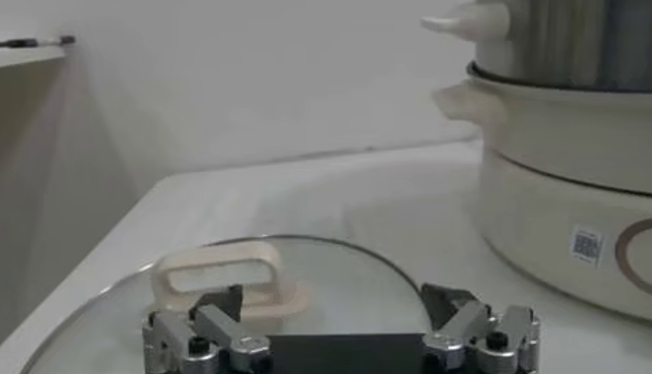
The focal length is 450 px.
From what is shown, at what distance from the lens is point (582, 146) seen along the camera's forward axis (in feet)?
0.887

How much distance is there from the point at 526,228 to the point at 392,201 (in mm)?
196

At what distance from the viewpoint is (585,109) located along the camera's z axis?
0.851ft

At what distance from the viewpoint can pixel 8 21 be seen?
1.997 feet

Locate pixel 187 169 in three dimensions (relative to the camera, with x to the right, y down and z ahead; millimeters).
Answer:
(-214, -26, 687)

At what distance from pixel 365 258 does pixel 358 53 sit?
1.136ft

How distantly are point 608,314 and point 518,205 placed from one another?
0.088 meters

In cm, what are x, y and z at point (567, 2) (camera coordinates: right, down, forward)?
(13.3, -10.2, 24.9)

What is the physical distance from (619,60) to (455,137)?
1.427ft

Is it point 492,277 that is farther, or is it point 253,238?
point 253,238

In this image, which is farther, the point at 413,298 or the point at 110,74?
the point at 110,74

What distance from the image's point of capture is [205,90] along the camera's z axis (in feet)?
2.119

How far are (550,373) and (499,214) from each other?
12.5cm

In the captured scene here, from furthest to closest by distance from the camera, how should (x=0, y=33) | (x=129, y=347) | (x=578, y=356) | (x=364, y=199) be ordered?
(x=0, y=33)
(x=364, y=199)
(x=129, y=347)
(x=578, y=356)

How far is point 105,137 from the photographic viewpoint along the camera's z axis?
0.668m

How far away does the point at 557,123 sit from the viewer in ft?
0.908

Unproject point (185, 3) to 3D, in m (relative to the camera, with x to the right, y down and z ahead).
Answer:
(-0.192, -0.250, 0.603)

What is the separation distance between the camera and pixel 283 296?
11.75 inches

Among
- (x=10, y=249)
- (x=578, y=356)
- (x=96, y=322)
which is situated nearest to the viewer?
(x=578, y=356)

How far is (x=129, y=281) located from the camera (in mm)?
397

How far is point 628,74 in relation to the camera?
0.237 meters

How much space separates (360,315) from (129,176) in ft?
1.669

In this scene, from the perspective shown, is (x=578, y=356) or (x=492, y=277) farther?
(x=492, y=277)
